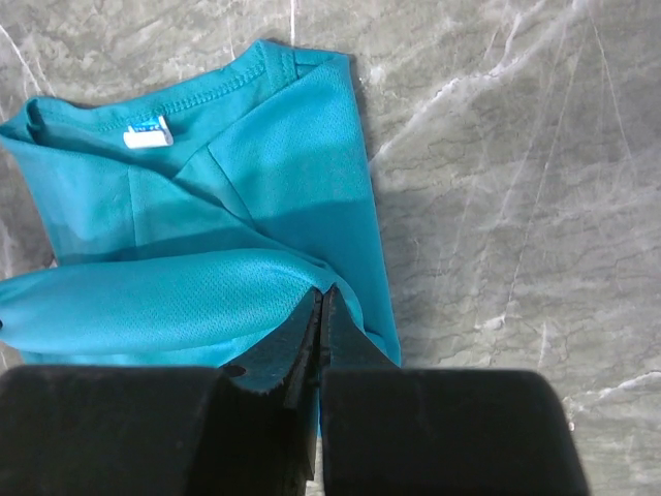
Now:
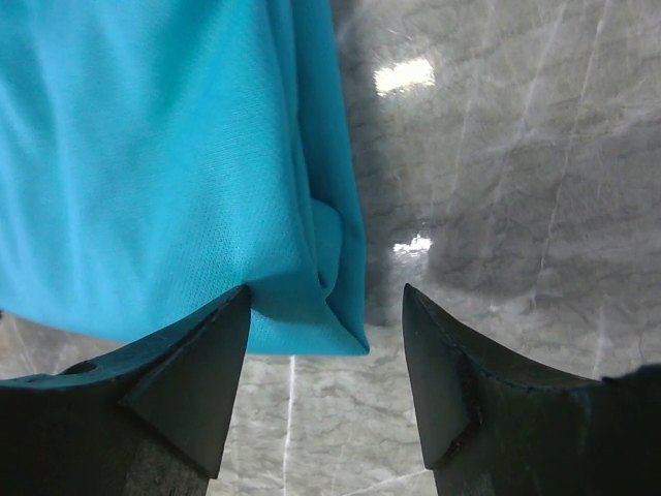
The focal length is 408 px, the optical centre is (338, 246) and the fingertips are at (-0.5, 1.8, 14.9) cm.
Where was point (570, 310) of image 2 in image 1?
[526, 326]
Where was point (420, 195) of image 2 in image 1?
[432, 254]
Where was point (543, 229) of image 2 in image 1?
[511, 277]
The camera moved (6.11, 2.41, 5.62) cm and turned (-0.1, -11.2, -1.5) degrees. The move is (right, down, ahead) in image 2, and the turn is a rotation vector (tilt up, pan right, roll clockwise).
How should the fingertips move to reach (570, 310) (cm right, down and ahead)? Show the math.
Same point in image 1: (526, 326)
Lens distortion: small
Without the rotation = (526, 326) rotated by (0.1, 11.2, 1.5) degrees = (631, 342)
Disparity in x = 631 − 570 = 61 px
Pixels from centre = 631 − 338 = 293 px
Depth = (focal length × move right − pixels from centre × move ahead) ÷ disparity = (408 × 6.11 − 293 × 5.62) ÷ 61 = (2492.88 − 1646.66) ÷ 61 = 846.22 ÷ 61 = 13.9 cm
Right of the camera ≈ 8.1 cm
Down from the camera ≈ 2.2 cm
Offset = (right, down, depth) − fingertips = (8.1, 2.2, 13.9) − (-0.5, 1.8, 14.9) = (8.6, 0.4, -1.0) cm
Is that point where the fingertips would close? no
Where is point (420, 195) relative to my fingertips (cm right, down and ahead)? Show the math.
Same point in image 1: (432, 254)
Lens distortion: small
Without the rotation = (432, 254) rotated by (0.1, 11.2, 1.5) degrees = (521, 258)
Disparity in x = 521 − 420 = 101 px
Pixels from centre = 521 − 338 = 183 px
Depth = (focal length × move right − pixels from centre × move ahead) ÷ disparity = (408 × 6.11 − 183 × 5.62) ÷ 101 = (2492.88 − 1028.46) ÷ 101 = 1464.42 ÷ 101 = 14.5 cm
Right of the camera = (x − centre x) × depth ÷ focal length = (420 − 338) × 14.5 ÷ 408 = 2.9 cm
Down from the camera = (y − centre y) × depth ÷ focal length = (195 − 246) × 14.5 ÷ 408 = -1.8 cm
Offset = (right, down, depth) − fingertips = (2.9, -1.8, 14.5) − (-0.5, 1.8, 14.9) = (3.4, -3.6, -0.4) cm
Is that point where the fingertips would close? no
